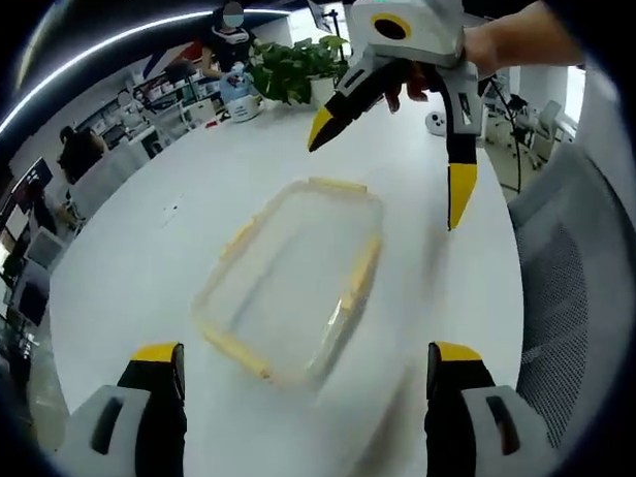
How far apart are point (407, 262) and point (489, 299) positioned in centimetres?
10.9

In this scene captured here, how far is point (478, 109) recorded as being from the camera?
0.102m

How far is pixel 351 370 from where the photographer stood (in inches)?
6.37

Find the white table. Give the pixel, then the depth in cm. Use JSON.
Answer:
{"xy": [142, 252], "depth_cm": 30.5}

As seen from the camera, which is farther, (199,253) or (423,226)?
(199,253)

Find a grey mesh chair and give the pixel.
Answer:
(577,274)

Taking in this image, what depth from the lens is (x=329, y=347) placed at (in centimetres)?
17.8

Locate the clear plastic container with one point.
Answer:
[293,278]

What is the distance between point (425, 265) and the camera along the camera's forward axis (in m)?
0.220

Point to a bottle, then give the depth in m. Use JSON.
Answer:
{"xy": [240, 97], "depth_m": 0.665}

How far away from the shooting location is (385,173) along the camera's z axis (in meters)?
0.343

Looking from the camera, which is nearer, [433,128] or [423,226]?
[423,226]

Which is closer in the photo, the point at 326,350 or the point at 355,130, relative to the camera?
the point at 326,350

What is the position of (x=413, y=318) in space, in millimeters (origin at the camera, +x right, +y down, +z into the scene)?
(91, 75, 184)

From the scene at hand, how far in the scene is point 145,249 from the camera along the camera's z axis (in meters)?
0.309

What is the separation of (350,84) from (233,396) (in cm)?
31.3

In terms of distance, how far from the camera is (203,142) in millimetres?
645

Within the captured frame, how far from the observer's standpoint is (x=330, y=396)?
147mm

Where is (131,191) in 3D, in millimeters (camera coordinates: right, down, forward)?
(-631, -166, 530)

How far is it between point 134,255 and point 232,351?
11.74 inches

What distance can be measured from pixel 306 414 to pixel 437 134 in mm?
595
